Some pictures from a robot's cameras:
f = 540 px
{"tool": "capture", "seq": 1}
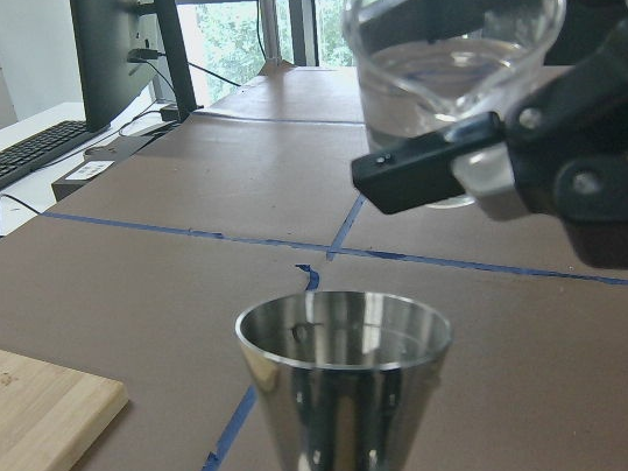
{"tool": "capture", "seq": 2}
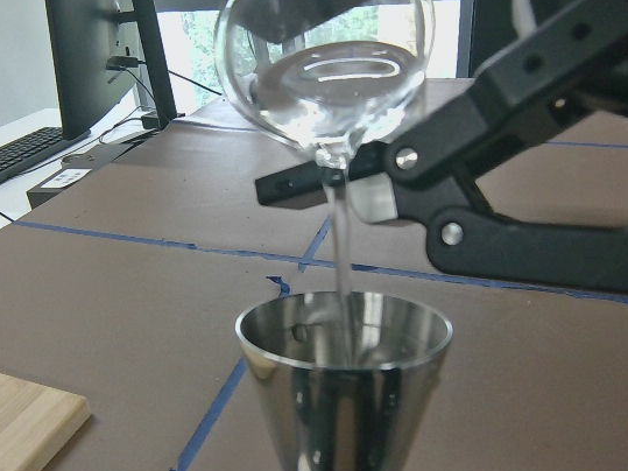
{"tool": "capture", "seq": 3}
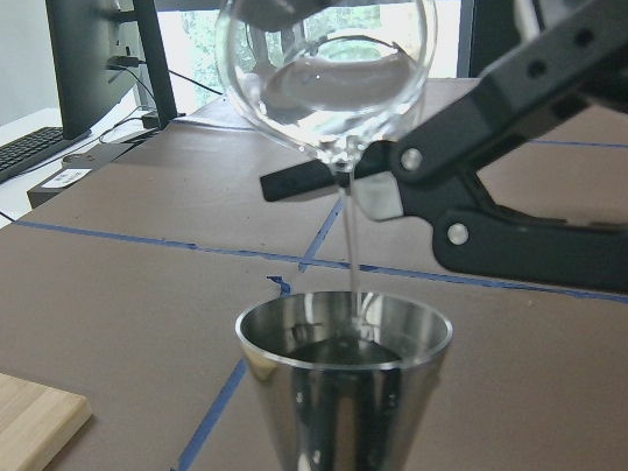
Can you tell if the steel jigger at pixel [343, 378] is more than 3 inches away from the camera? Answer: yes
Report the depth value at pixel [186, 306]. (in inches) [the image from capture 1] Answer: approximately 19.8 inches
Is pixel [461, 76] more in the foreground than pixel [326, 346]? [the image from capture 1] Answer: yes
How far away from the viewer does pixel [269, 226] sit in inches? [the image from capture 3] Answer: approximately 25.2 inches
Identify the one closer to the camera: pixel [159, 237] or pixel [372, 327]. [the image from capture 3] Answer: pixel [372, 327]
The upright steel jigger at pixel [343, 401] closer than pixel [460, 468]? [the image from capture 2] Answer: yes
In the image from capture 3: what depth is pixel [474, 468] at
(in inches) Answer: approximately 13.5 inches
